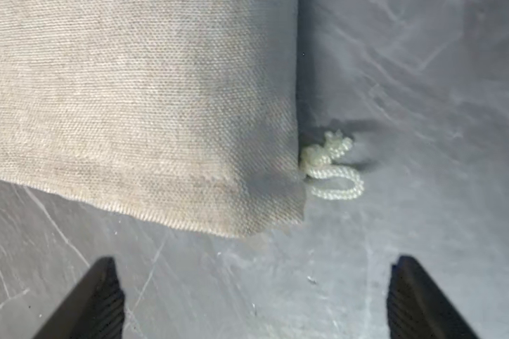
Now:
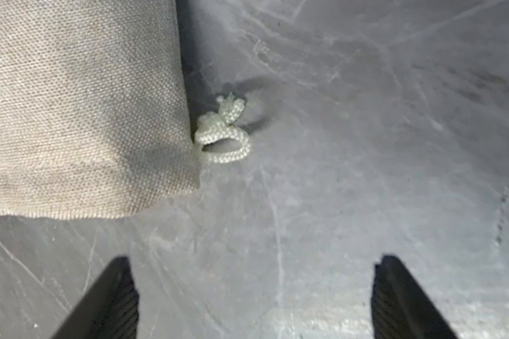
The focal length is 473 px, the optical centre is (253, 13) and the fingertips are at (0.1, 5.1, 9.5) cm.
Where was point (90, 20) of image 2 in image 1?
[228, 40]
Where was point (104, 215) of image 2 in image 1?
[219, 232]
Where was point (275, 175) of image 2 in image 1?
[375, 218]
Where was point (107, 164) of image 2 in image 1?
[228, 183]
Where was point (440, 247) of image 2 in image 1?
out of view
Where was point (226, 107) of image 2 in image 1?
[334, 143]
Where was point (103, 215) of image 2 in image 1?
[218, 233]
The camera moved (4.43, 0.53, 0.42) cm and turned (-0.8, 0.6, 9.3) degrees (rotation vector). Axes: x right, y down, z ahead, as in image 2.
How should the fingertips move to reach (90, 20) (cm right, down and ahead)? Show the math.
Match in image 1: (228, 40)
Lens distortion: small
Corrected for the turn = (228, 40) rotated by (0.8, -0.6, -9.3) degrees = (227, 38)
Disparity in x = 227 − 90 = 137 px
Pixels from centre = 227 − 253 = -26 px
Depth = (focal length × move right − pixels from centre × move ahead) ÷ disparity = (473 × 4.43 − (-26) × 0.42) ÷ 137 = (2095.39 − (-10.92)) ÷ 137 = 2106.31 ÷ 137 = 15.4 cm
Right of the camera = (x − centre x) × depth ÷ focal length = (90 − 253) × 15.4 ÷ 473 = -5.3 cm
Down from the camera = (y − centre y) × depth ÷ focal length = (20 − 13) × 15.4 ÷ 473 = 0.2 cm
From the fingertips = (right, down, depth) − fingertips = (-5.3, 0.2, 15.4) − (0.1, 5.1, 9.5) = (-5.4, -4.9, 5.9) cm
Between the fingers? no
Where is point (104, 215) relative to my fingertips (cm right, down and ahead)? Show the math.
Match in image 1: (219, 232)
Lens distortion: small
Corrected for the turn = (219, 232) rotated by (0.8, -0.6, -9.3) degrees = (249, 227)
Disparity in x = 249 − 104 = 145 px
Pixels from centre = 249 − 253 = -4 px
Depth = (focal length × move right − pixels from centre × move ahead) ÷ disparity = (473 × 4.43 − (-4) × 0.42) ÷ 145 = (2095.39 − (-1.68)) ÷ 145 = 2097.07 ÷ 145 = 14.5 cm
Right of the camera ≈ -4.6 cm
Down from the camera ≈ 5.8 cm
From the fingertips = (right, down, depth) − fingertips = (-4.6, 5.8, 14.5) − (0.1, 5.1, 9.5) = (-4.7, 0.7, 5.0) cm
Between the fingers? no
